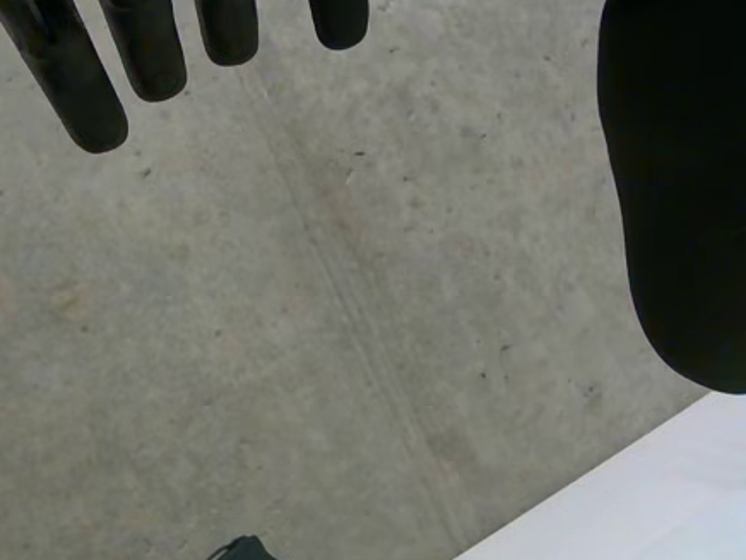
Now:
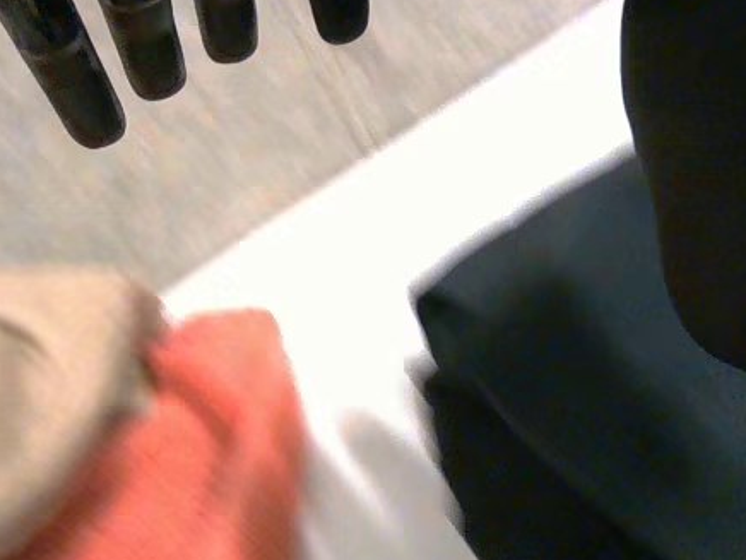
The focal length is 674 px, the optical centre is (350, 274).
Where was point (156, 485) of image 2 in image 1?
out of view
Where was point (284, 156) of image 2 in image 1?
[388, 549]
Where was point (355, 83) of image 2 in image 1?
[453, 485]
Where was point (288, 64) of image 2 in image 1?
[398, 469]
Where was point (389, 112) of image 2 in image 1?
[481, 510]
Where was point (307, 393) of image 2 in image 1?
out of view
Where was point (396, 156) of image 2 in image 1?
out of view
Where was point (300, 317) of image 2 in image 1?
out of view
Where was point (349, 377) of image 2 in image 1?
out of view
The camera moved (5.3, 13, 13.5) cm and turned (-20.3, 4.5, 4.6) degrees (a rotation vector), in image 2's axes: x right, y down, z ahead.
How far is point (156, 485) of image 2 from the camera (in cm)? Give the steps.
Same point in image 1: out of view, so can't triangulate
Depth ≈ 24.1 cm
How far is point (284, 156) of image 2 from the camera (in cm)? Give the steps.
Same point in image 1: (388, 549)
Lens distortion: small
With the camera's turn undone = (388, 549) rotated by (20.3, -4.5, -4.6) degrees = (345, 295)
Parallax in y = 295 − 156 = 139 px
Pixels from centre = 295 − 274 = 21 px
Depth = (focal length × move down − pixels from centre × move ahead) / parallax = (674 × 13 − 21 × 13.5) / 139 = (8762 − 283.5) / 139 = 8478.5 / 139 = 61.0 cm
